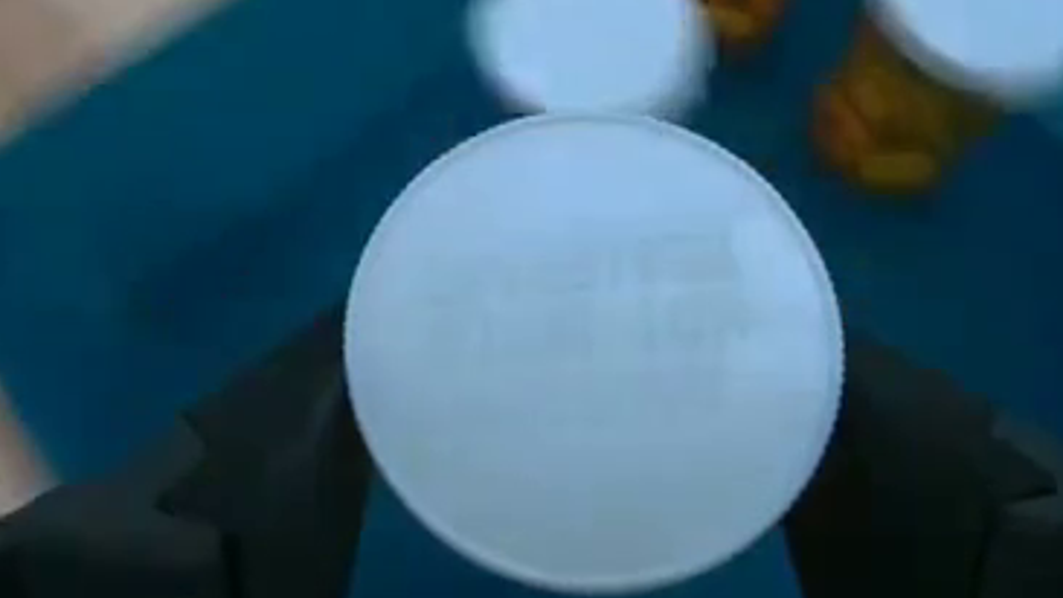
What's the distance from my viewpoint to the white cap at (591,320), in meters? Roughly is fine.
Somewhere near 0.09 m.
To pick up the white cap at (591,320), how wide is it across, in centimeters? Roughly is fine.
Just about 4 cm.
